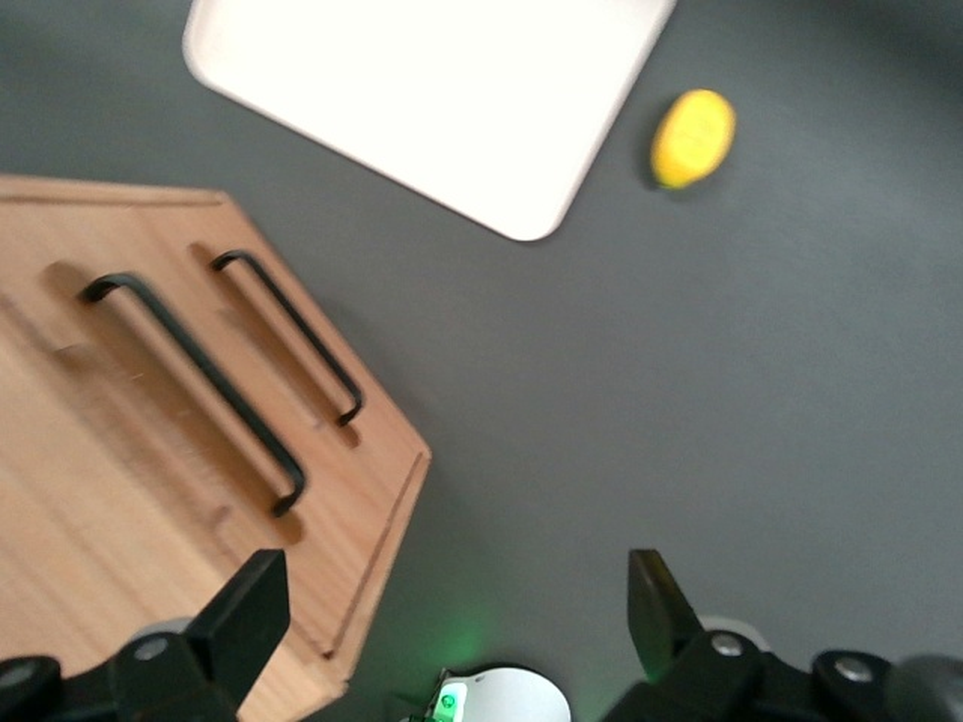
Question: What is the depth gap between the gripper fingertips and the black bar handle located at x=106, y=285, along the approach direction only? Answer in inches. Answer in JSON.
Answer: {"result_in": 6.6}

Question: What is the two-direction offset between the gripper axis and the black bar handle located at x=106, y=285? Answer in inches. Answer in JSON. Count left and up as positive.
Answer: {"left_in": 7.9, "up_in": 2.9}

